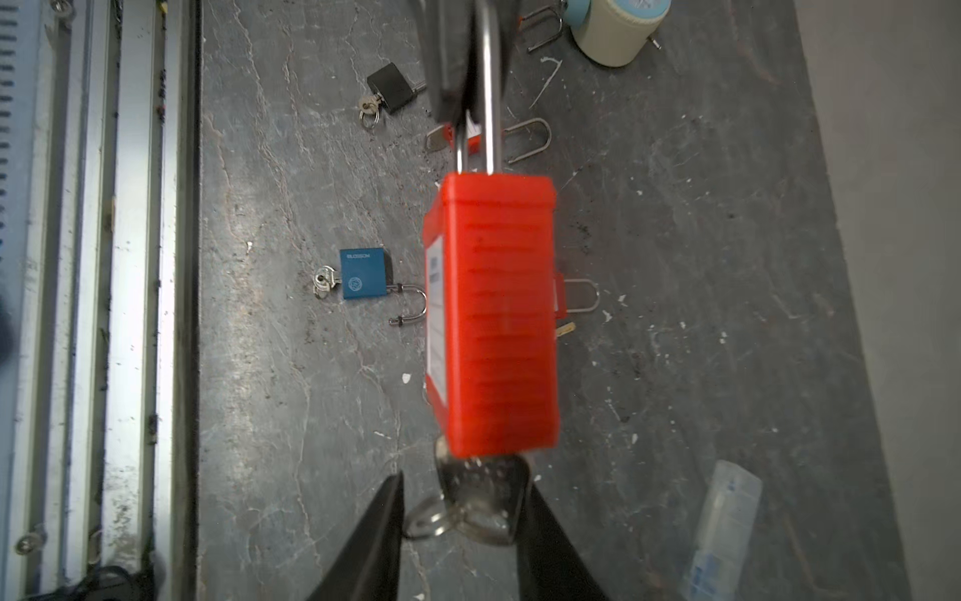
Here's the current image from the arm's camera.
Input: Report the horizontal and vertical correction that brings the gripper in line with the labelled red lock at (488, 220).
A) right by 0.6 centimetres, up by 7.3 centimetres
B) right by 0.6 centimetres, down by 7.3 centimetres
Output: A
